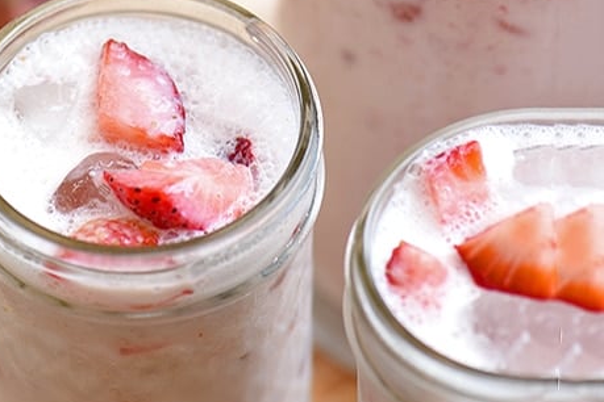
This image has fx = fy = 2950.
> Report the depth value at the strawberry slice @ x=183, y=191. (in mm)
Maybe 551 mm.
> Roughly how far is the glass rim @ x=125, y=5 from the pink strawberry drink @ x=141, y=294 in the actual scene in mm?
My estimate is 76 mm.
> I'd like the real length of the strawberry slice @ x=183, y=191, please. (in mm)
About 27 mm, I think.
